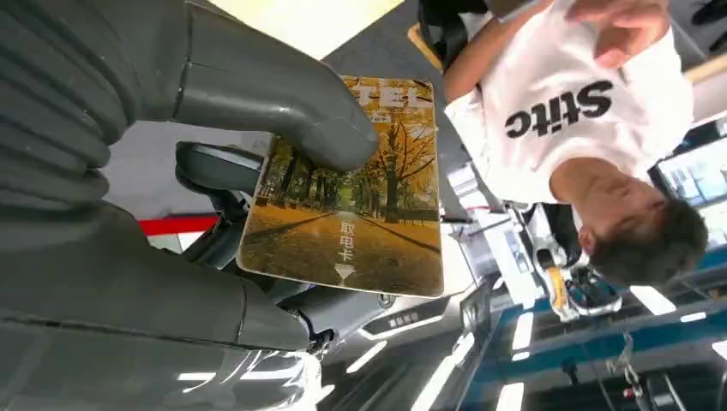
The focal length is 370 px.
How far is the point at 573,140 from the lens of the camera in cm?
79.4

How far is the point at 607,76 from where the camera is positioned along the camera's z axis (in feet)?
2.52

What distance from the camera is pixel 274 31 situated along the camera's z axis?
20.90 inches

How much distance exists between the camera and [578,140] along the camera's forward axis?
0.79m

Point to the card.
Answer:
[351, 200]

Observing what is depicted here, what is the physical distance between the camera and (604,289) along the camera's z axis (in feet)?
6.06

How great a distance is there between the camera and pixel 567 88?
2.628 ft

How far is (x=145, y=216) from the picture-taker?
114.66 inches
